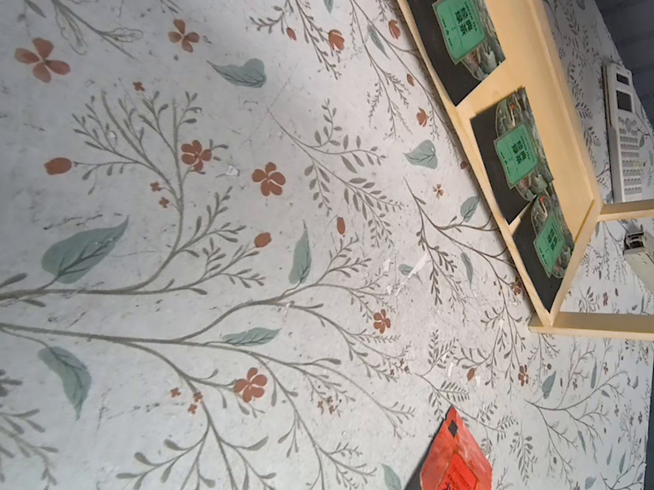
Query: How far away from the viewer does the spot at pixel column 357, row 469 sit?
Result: Around 276 mm.
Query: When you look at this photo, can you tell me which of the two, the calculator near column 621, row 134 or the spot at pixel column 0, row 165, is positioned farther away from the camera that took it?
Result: The calculator near column 621, row 134.
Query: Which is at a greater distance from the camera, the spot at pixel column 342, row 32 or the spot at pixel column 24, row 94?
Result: The spot at pixel column 342, row 32.
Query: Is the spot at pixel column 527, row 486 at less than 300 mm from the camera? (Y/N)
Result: N.
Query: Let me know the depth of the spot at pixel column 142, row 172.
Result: Around 223 mm.
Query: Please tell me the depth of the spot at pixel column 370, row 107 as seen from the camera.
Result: Around 300 mm.
